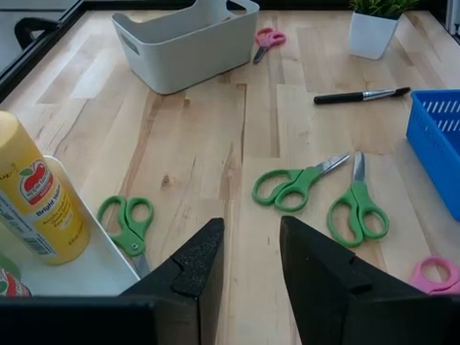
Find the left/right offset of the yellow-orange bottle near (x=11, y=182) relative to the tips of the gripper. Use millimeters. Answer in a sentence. The off-center distance of the yellow-orange bottle near (x=11, y=182) from the gripper centerline is 147 millimeters left.
